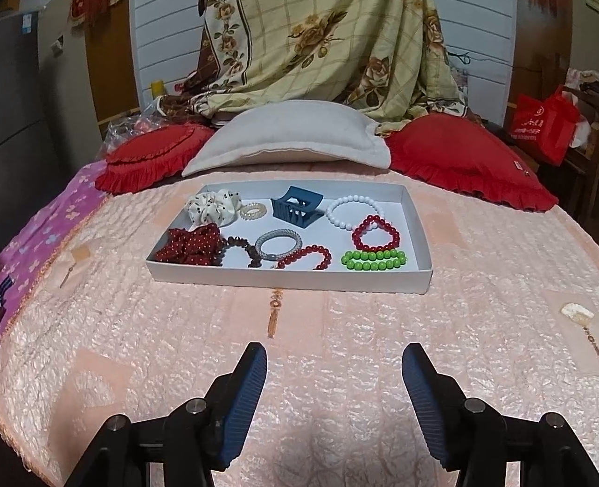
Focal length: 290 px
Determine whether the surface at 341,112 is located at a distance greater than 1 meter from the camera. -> No
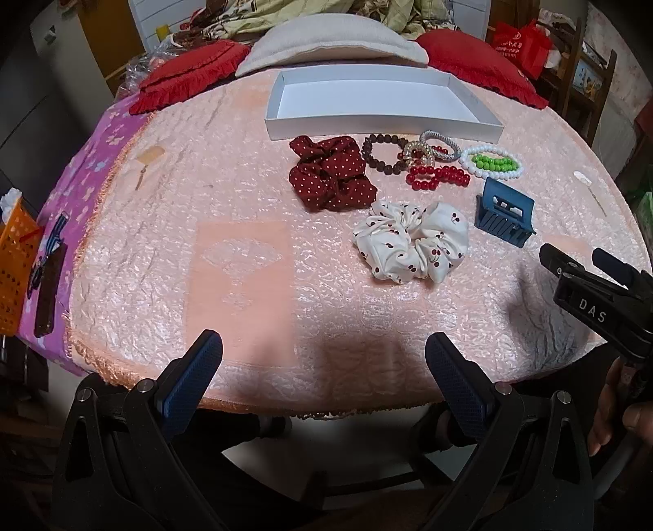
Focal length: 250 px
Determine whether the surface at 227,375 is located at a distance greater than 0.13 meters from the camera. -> Yes
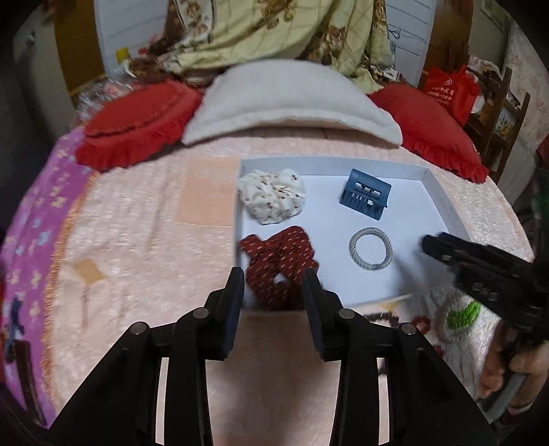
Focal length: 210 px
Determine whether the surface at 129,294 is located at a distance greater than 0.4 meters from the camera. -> No
